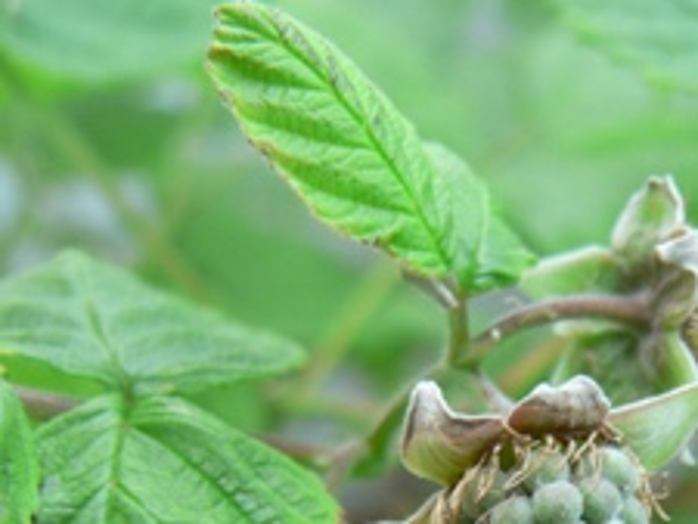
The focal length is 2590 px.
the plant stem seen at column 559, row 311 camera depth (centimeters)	16.4
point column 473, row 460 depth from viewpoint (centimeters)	15.6
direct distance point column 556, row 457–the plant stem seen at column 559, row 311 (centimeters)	1.6
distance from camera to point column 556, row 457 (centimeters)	15.2
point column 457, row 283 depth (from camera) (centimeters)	16.2
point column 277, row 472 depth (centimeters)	16.6
